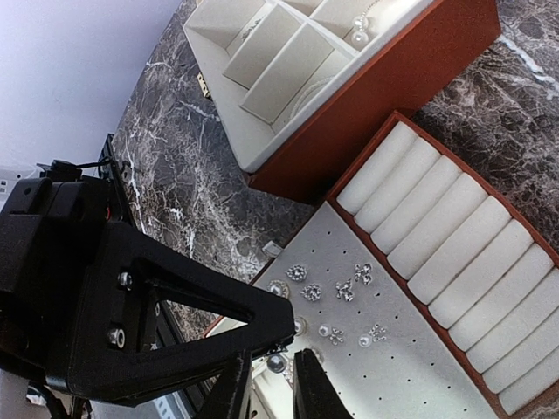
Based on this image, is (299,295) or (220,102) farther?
(220,102)

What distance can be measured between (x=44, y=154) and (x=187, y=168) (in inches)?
20.05

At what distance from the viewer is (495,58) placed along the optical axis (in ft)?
0.405

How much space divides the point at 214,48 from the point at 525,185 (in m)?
0.293

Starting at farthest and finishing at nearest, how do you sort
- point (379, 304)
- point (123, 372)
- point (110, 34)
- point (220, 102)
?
point (110, 34) → point (220, 102) → point (379, 304) → point (123, 372)

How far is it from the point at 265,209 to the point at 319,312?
0.318 ft

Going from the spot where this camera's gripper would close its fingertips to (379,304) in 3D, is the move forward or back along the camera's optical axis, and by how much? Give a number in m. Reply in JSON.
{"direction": "forward", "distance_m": 0.041}

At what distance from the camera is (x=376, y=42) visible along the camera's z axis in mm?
113

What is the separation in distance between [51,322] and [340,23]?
23.3 centimetres

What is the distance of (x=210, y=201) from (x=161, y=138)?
0.558ft

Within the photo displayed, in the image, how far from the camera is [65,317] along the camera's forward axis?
7.8cm

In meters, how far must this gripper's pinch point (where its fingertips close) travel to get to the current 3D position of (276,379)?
0.118

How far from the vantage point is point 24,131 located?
496 millimetres

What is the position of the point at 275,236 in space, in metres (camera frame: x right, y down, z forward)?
(0.003, 0.019, 0.217)

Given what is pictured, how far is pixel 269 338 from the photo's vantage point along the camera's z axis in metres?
0.099

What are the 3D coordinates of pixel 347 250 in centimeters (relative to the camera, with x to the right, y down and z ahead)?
(3.9, 2.1, 15.1)

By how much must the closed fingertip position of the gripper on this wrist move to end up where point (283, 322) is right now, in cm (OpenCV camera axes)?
(0.4, -1.1, 1.1)

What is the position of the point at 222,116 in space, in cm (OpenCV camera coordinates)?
(-3.1, -5.8, 17.9)

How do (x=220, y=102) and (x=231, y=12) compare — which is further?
(x=231, y=12)

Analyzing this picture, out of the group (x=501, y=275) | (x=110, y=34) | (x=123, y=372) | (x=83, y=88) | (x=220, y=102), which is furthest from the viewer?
(x=83, y=88)

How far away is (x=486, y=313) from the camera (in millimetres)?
100

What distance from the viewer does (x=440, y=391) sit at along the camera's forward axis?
4.07 inches

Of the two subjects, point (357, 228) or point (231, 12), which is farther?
point (231, 12)

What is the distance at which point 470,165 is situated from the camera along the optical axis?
5.21 inches

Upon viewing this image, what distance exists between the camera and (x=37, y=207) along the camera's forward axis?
7.7 cm

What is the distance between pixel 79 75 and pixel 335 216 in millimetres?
625

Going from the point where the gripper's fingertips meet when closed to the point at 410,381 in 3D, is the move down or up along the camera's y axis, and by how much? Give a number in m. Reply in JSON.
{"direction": "down", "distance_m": 0.028}
